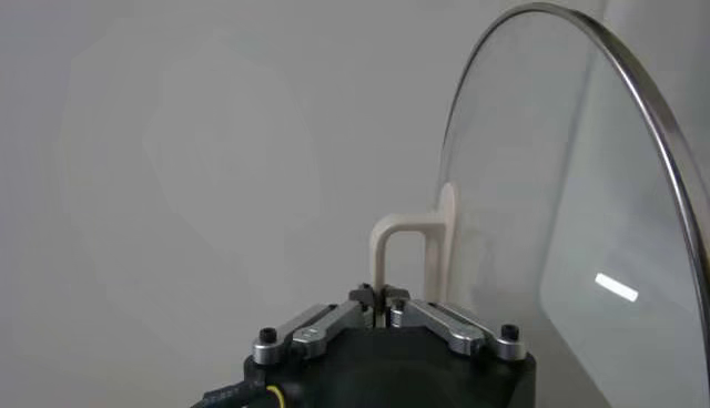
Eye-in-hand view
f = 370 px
**quick q: point column 93, row 387 under 160 cm from the cam? Reply YES or NO.**
YES.

**How far away from the viewer does point column 216, row 224 sit?**
It's 61.8 cm away.

**How distant is point column 216, row 224 from point column 33, row 342?**
It comes to 47.6 cm.

